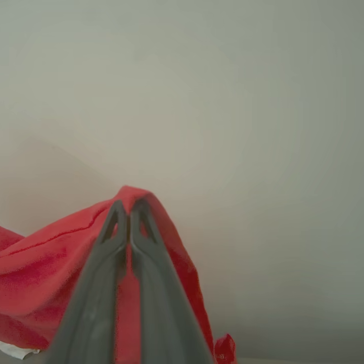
1. What depth would a depth sensor at the camera report for the surface at 114,22 (millimeters)?
242 millimeters from the camera.
2. which is deeper the surface at 168,136 or the surface at 47,186
The surface at 47,186, it's more distant.
3. how about the surface at 258,114, is it farther than 590 millimeters from the camera
Answer yes or no.
no
4. Is the surface at 233,229 nearer to the camera than the surface at 222,68, or the other way round?
The surface at 222,68 is closer to the camera.
5. Tell me how far into the scene the surface at 283,85 sits, measured from the camera. [millimeters]
243 millimeters from the camera.
6. Estimate the true distance between the surface at 258,114 and the surface at 47,186. [millimeters]
approx 283 millimeters
